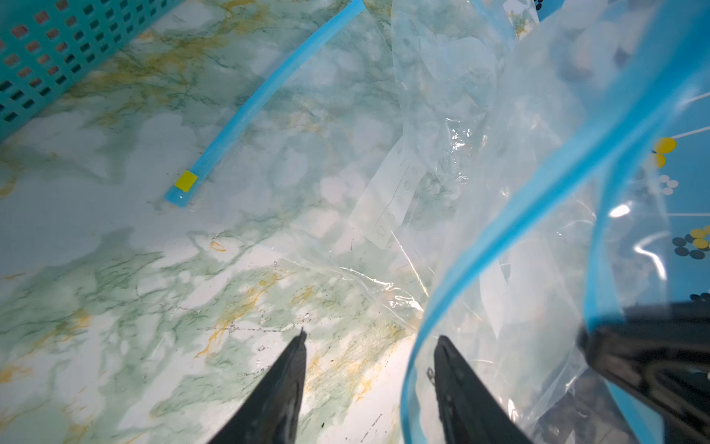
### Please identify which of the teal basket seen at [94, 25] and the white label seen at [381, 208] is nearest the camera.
Between the teal basket seen at [94, 25] and the white label seen at [381, 208], the one more in the foreground is the teal basket.

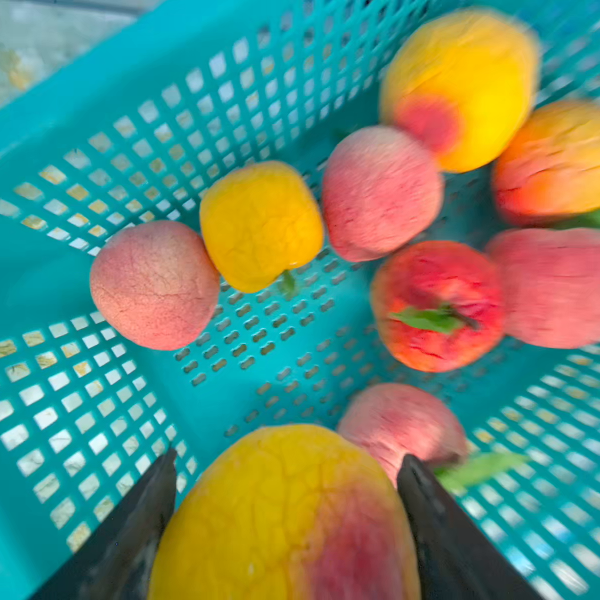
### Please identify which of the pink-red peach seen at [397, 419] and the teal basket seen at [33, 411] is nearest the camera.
Between the pink-red peach seen at [397, 419] and the teal basket seen at [33, 411], the one more in the foreground is the teal basket.

